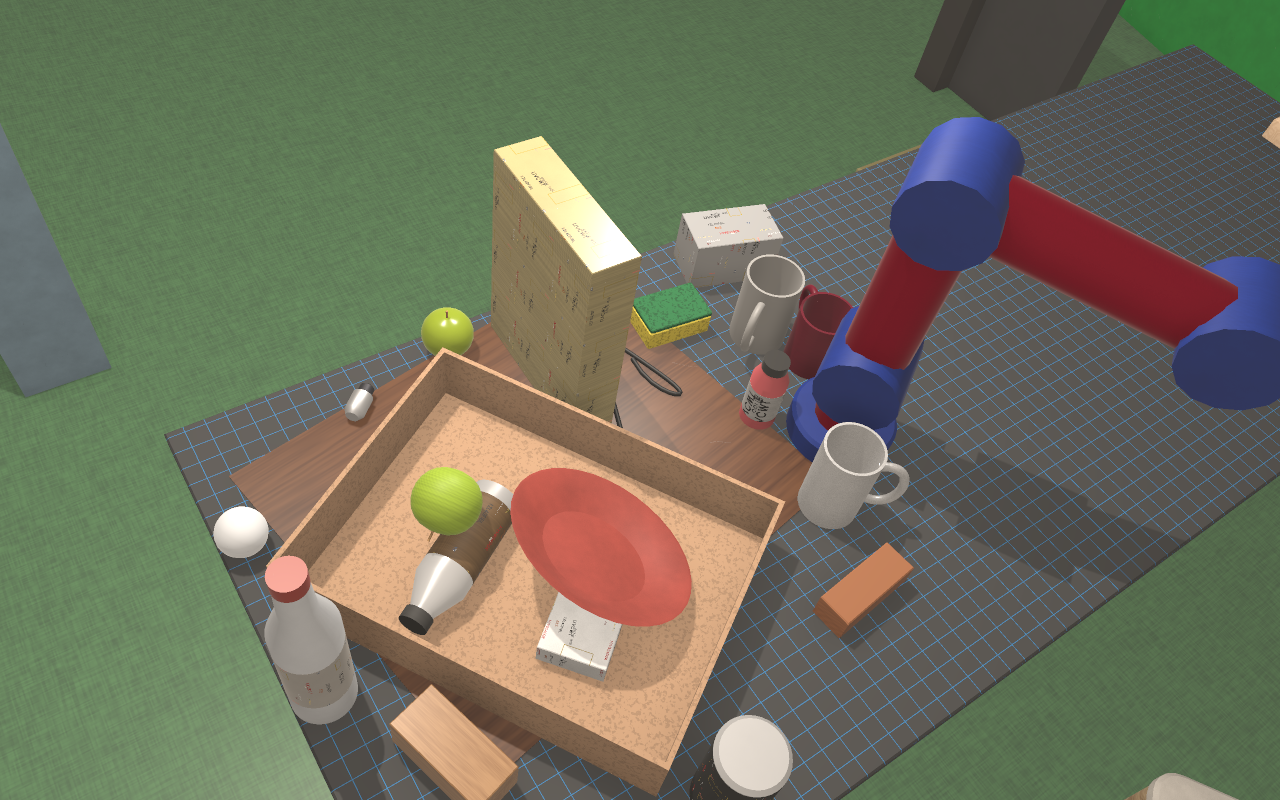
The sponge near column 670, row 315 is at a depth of 47.3 inches.
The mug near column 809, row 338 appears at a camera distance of 46.0 inches.
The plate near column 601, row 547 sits 39.3 inches from the camera.
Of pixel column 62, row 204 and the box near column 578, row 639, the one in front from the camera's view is the box near column 578, row 639.
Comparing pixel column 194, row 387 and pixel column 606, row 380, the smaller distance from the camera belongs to pixel column 606, row 380.
